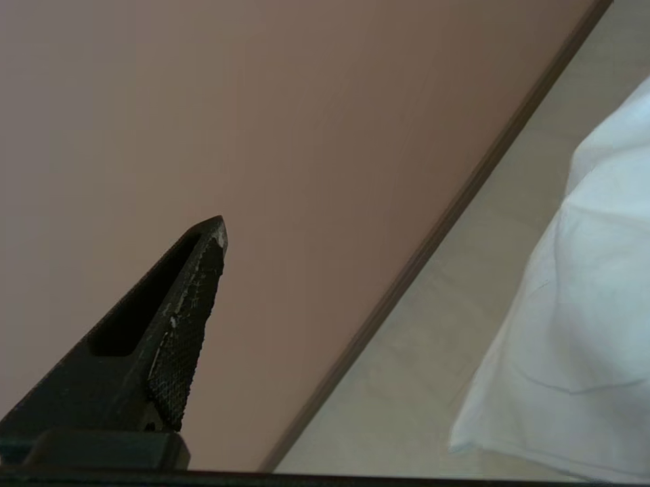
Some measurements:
**If I'm looking through this camera, how far away is the spot at pixel [54, 216] (cm)? Just the number.**
65.4

**How much farther from the camera is the spot at pixel [467, 261] than the spot at pixel [5, 371] (cm)? Just the number.**
21.7

**Which is at less depth: the spot at pixel [521, 162] or the spot at pixel [383, 95]?**
spot at pixel [383, 95]

**Tell me the distance from the viewpoint to the spot at pixel [263, 40]. [cm] Just the number.**
68.1

**How far back from the lens is the spot at pixel [638, 55] (cm)? Just the number.**
82.7

**Could you work out the distance between the spot at pixel [263, 40] and the spot at pixel [467, 261] (cm)? Just the number.**
57.9

